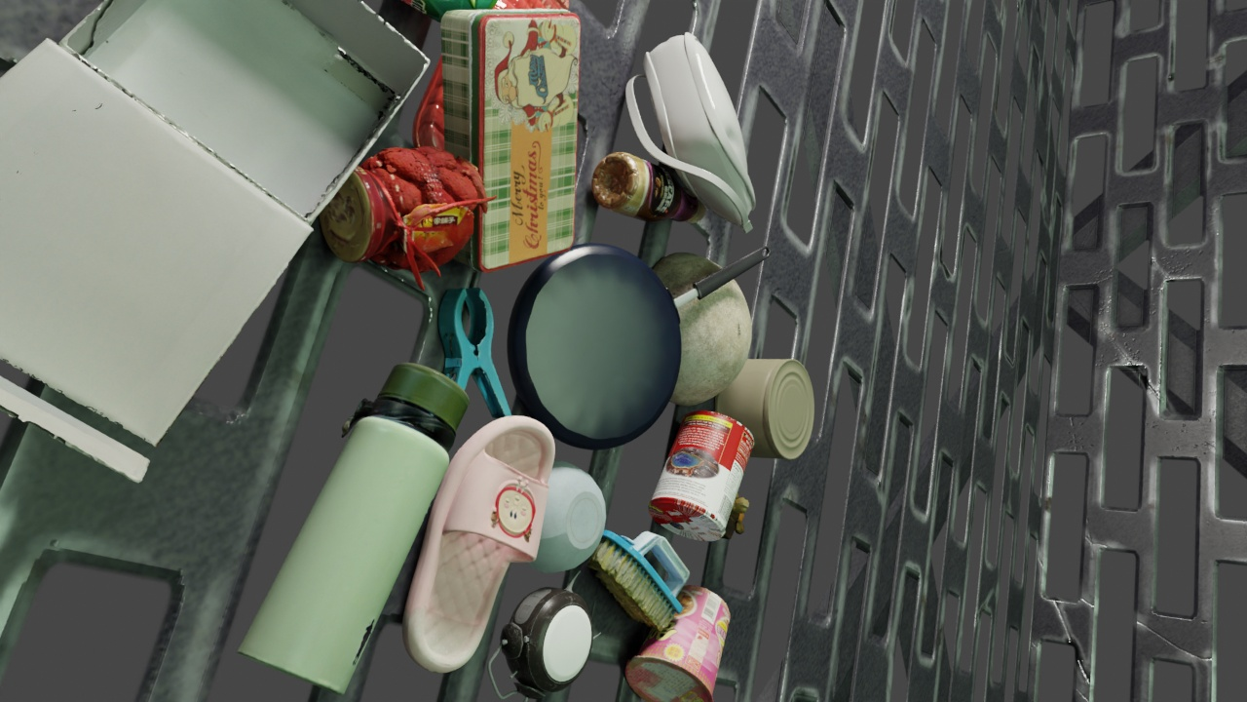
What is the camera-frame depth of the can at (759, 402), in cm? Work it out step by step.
Opposite edges: (765, 358), (765, 457)
Real size across the line of sight ~ 12.4 cm
Size in pixels = 457 - 358 = 99 px
Focal length ~ 890 px
Distance from the camera = focal length * real size / size in pixels = 890 * 12.4 / 99 = 111.5 cm
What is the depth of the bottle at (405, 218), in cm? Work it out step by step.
Opposite edges: (436, 148), (349, 262)
Real size across the line of sight ~ 10.7 cm
Size in pixels = sqrt((436 - 349)**2 + (262 - 148)**2) = 143 px
Distance from the camera = focal length * real size / size in pixels = 890 * 10.7 / 143 = 66.6 cm
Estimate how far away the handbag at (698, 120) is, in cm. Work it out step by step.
Opposite edges: (655, 47), (747, 232)
Real size across the line of sight ~ 22.9 cm
Size in pixels = sqrt((747 - 655)**2 + (232 - 47)**2) = 207 px
Distance from the camera = focal length * real size / size in pixels = 890 * 22.9 / 207 = 98.5 cm
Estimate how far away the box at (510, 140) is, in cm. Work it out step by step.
Opposite edges: (510, 9), (510, 266)
Real size across the line of sight ~ 21.2 cm
Size in pixels = 266 - 9 = 257 px
Distance from the camera = focal length * real size / size in pixels = 890 * 21.2 / 257 = 73.4 cm
